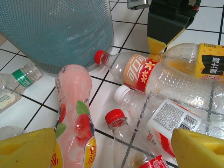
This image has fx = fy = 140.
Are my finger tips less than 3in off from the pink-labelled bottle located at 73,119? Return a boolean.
False
